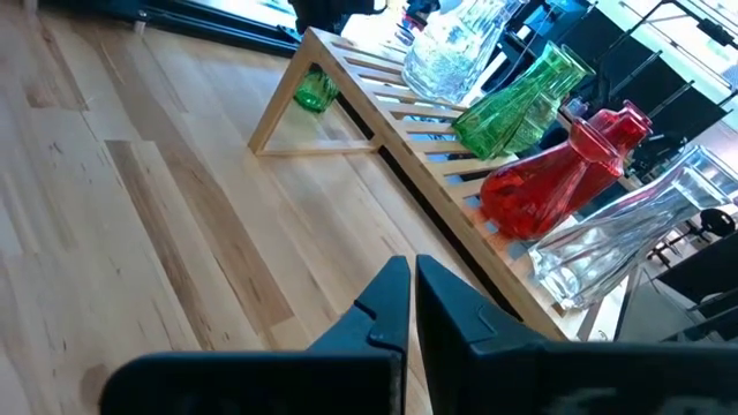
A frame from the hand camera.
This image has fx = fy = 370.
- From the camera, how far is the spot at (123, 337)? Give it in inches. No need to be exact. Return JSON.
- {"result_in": 10}
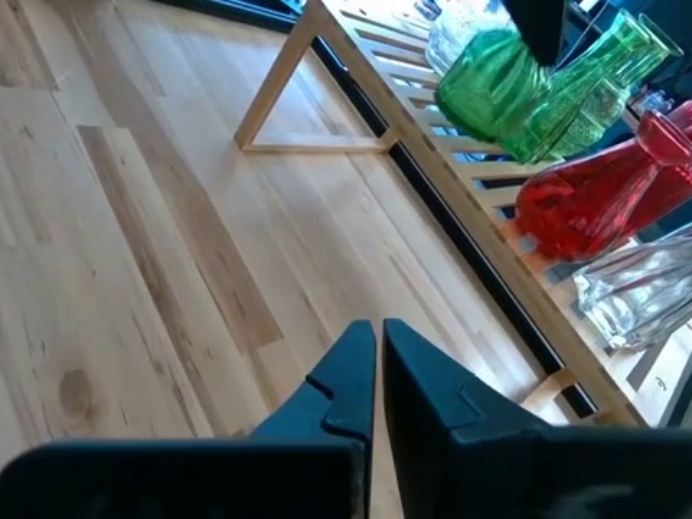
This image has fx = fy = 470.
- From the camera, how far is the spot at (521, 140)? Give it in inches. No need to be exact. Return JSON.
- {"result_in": 16}
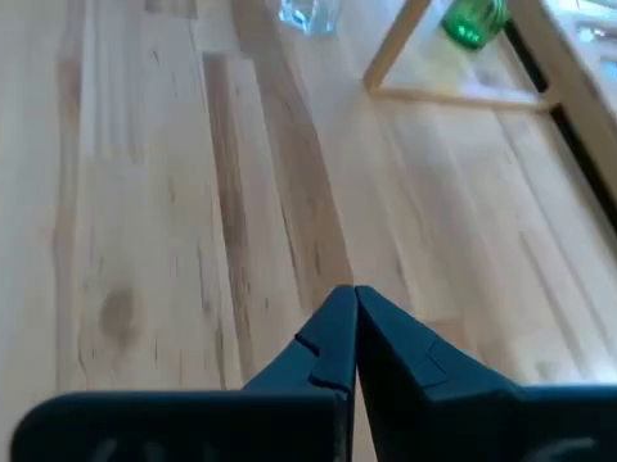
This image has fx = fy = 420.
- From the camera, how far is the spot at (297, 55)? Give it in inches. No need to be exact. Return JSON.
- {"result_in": 15}
